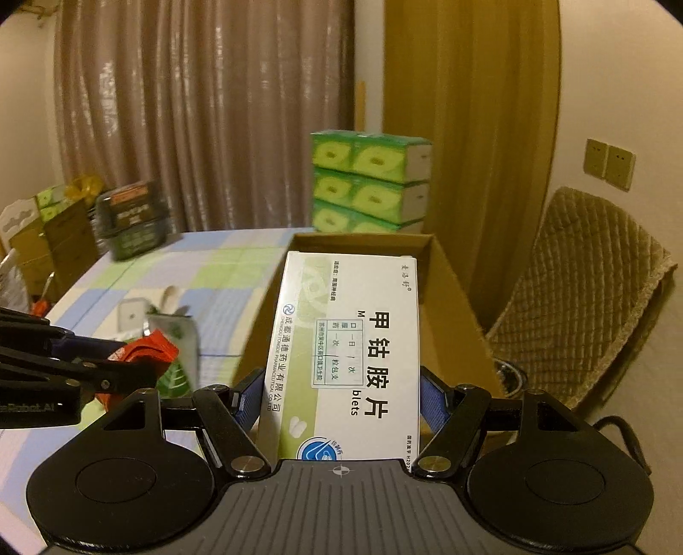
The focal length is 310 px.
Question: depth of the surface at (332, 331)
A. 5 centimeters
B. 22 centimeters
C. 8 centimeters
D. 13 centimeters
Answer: D

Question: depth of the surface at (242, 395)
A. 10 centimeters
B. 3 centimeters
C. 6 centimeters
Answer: A

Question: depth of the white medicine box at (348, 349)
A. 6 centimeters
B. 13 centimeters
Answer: B

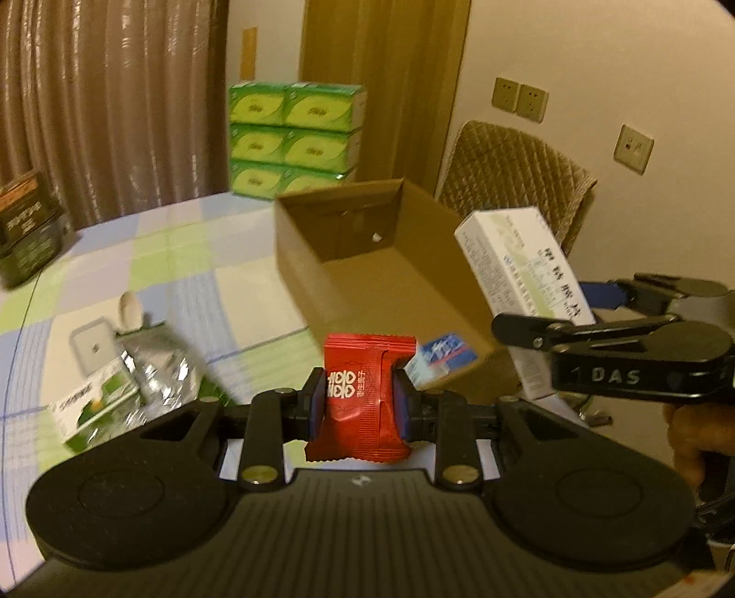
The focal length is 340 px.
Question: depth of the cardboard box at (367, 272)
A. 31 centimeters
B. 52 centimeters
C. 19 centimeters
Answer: B

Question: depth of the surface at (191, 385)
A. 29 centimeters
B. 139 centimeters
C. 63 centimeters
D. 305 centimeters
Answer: A

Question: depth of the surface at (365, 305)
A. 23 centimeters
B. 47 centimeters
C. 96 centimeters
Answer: B

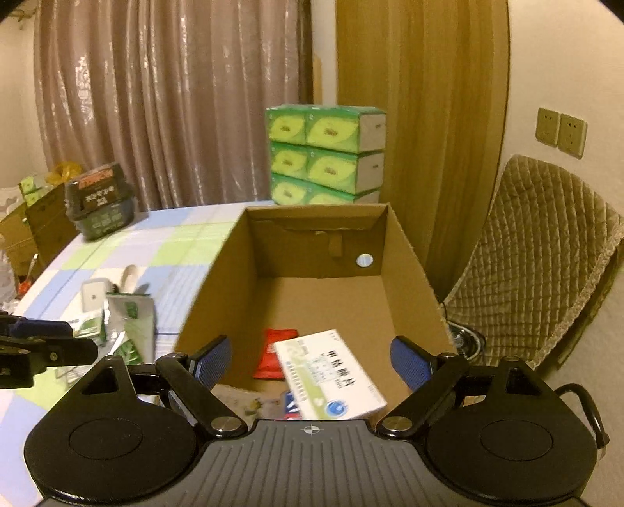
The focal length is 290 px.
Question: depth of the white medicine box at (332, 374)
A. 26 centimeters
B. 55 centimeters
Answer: A

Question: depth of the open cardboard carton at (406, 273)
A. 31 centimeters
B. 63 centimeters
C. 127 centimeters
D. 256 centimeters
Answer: A

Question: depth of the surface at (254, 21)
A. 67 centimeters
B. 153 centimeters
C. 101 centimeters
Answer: C

